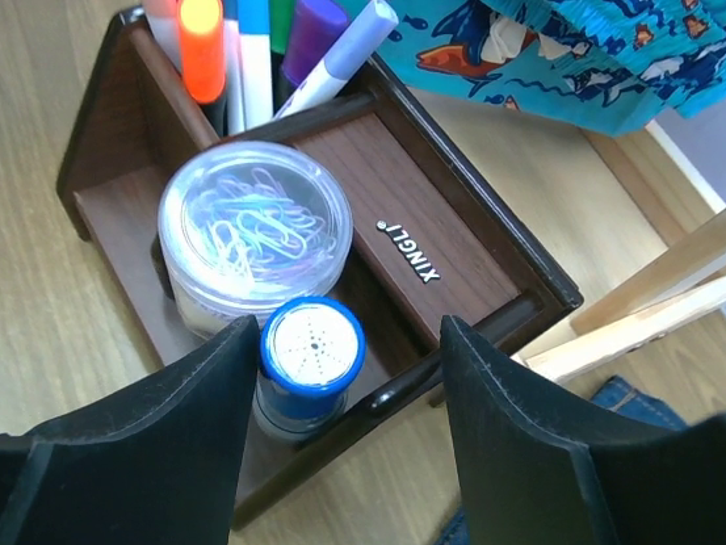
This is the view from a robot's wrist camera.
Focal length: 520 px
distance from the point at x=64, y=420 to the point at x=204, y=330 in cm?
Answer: 10.2 centimeters
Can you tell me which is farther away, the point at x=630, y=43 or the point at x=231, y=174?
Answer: the point at x=630, y=43
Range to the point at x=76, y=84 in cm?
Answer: 34.2 centimeters
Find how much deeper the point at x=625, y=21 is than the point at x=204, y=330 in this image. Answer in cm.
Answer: 5.7 centimeters
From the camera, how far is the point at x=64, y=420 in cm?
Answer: 8.0 centimeters
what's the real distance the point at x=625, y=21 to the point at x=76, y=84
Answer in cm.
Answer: 33.4 centimeters
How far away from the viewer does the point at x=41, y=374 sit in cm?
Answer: 25.3 centimeters
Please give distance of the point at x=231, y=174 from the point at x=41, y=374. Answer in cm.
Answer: 16.4 centimeters
